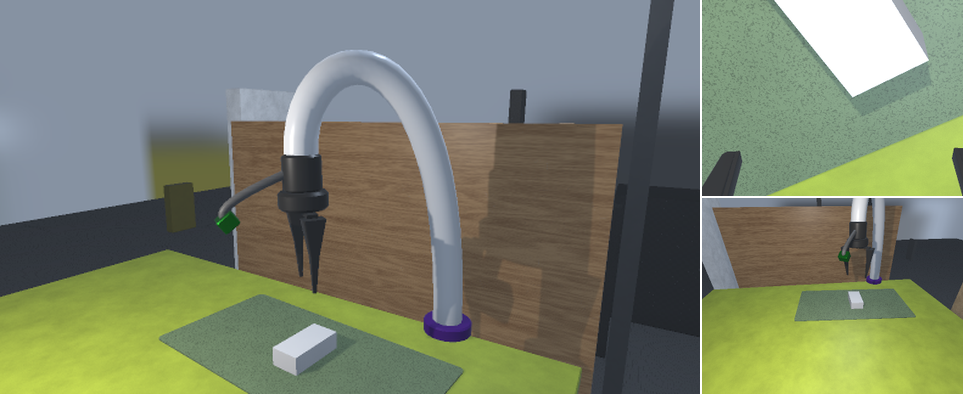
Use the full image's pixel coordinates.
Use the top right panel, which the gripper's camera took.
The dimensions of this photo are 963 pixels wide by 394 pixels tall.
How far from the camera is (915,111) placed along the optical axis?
0.306 meters

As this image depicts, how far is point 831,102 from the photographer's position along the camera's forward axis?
0.998 ft

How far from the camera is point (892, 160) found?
0.343 meters

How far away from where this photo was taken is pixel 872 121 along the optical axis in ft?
1.031

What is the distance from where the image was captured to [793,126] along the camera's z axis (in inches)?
12.65

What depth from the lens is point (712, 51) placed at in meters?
0.282

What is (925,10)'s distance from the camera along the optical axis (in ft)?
0.836

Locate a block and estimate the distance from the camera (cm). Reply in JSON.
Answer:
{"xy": [840, 6], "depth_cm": 22.2}

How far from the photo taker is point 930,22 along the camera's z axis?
260mm
